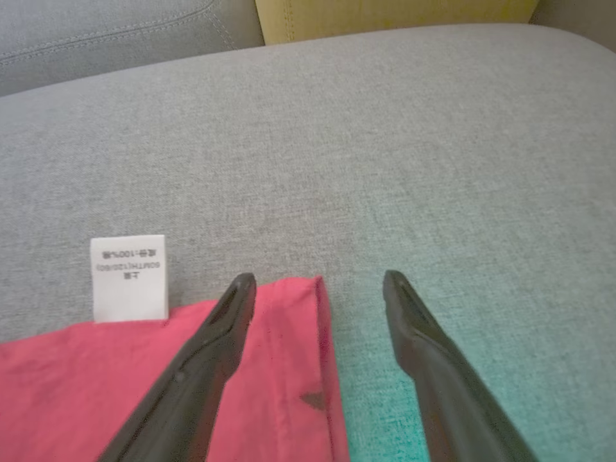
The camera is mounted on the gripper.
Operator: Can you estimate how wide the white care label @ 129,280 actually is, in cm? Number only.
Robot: 3
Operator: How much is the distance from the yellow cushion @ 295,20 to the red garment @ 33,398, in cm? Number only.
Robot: 36
